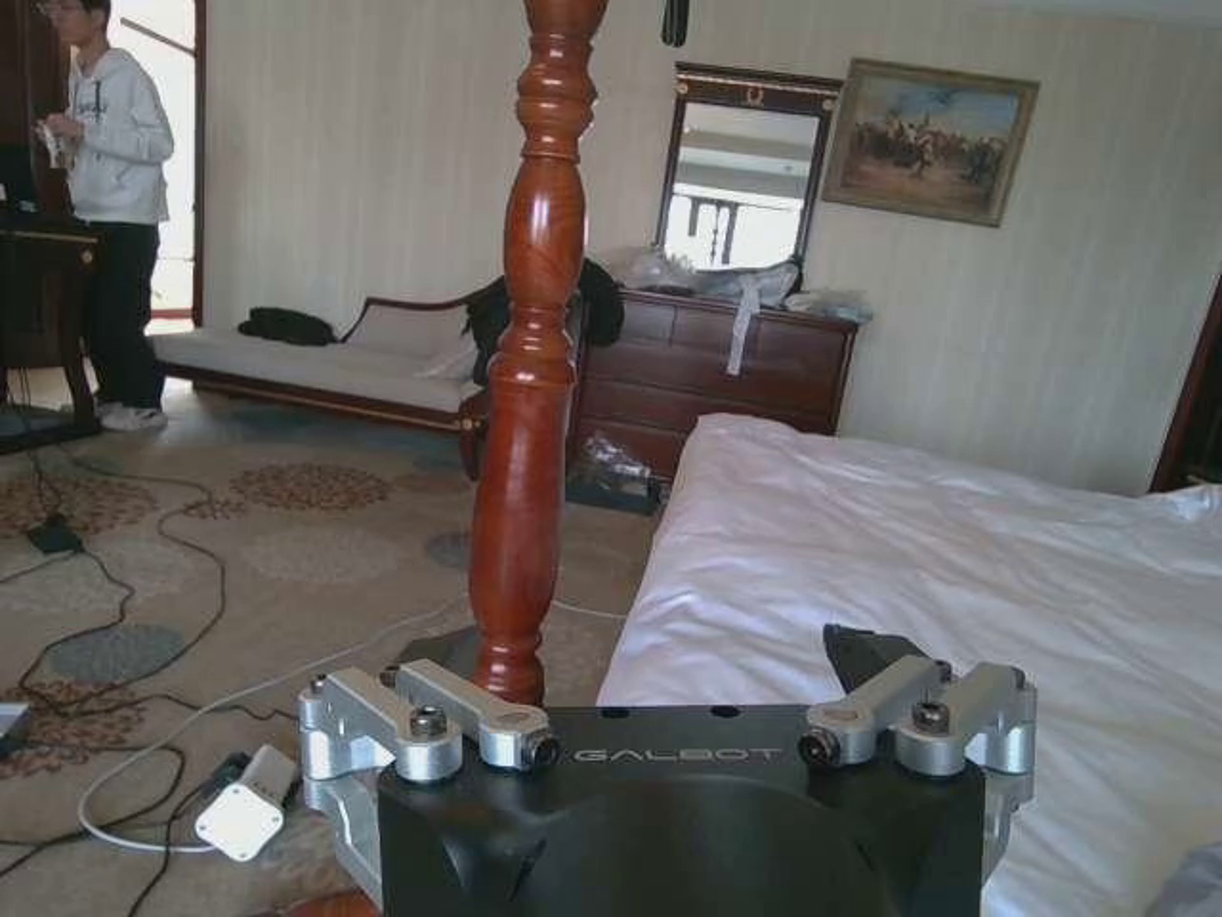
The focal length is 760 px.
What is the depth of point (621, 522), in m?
3.00
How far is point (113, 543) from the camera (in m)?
2.12
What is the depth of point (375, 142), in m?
3.74
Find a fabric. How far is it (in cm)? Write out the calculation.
Position in the image: (117, 180)
Endpoints: (118, 48), (122, 220)
Span in pixels = √((122 − 118)² + (220 − 48)²) = 172 px
Actual span ≈ 63.4 cm
Distance = focal length × actual span ÷ span in pixels = 760 × 63.4 ÷ 172 = 280.1 cm
